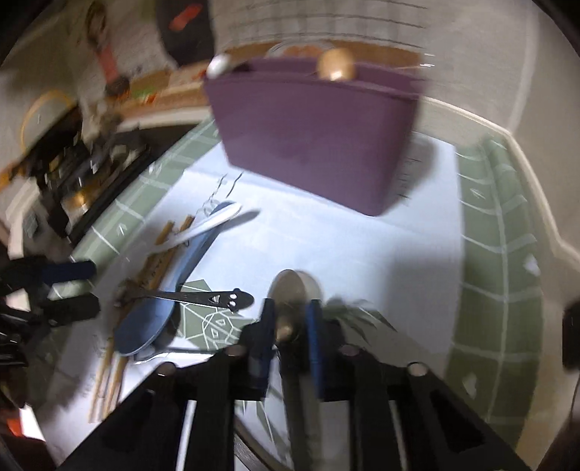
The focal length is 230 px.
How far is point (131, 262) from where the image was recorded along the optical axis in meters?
0.182

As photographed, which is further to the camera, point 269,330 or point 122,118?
point 122,118

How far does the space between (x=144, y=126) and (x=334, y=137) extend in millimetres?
495

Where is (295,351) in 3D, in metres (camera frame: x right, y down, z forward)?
(0.003, 0.064, 0.116)

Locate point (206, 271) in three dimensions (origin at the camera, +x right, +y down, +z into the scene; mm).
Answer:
(-64, 28, 168)

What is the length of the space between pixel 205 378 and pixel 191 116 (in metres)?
0.461

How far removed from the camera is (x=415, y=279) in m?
0.145

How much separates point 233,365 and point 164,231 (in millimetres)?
174

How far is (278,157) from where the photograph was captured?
0.626ft

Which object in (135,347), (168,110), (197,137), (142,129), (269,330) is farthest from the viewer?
(168,110)

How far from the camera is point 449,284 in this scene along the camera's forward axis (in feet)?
0.452

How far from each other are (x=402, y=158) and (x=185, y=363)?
0.662 ft

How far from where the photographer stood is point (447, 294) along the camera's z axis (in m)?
0.134

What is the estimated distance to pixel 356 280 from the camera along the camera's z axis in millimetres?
151

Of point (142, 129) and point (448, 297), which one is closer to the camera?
point (448, 297)

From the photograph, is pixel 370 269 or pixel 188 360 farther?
pixel 370 269

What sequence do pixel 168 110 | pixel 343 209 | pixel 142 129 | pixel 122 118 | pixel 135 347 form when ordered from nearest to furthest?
pixel 135 347 → pixel 343 209 → pixel 142 129 → pixel 168 110 → pixel 122 118

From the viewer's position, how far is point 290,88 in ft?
0.431

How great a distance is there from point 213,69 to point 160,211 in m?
0.153

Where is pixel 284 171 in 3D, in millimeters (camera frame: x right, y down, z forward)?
(-5, -58, 201)

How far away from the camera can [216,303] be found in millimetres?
151

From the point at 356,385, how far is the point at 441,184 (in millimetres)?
222

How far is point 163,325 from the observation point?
0.134 metres
